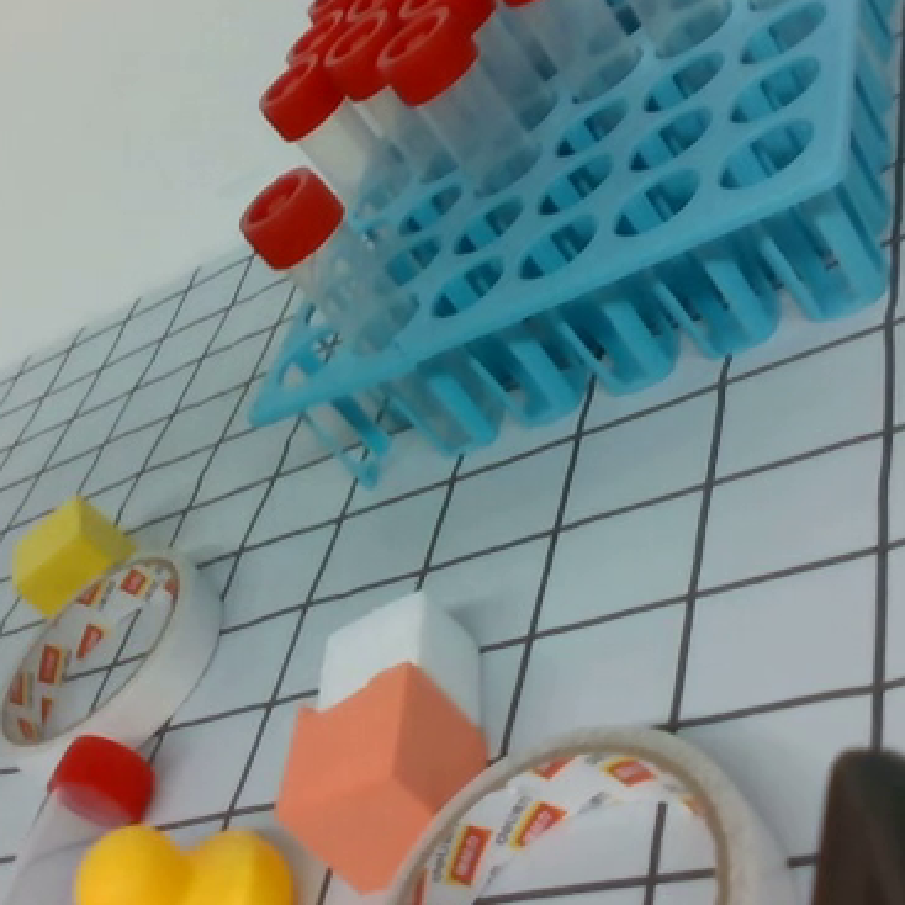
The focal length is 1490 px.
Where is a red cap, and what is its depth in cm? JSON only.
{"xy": [297, 210], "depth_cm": 43.0}
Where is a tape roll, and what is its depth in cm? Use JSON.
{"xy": [131, 612], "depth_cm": 55.9}
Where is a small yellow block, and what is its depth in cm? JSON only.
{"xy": [72, 543], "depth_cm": 55.9}
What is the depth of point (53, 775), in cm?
46.3
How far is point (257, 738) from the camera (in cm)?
44.5
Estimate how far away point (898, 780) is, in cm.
10.5
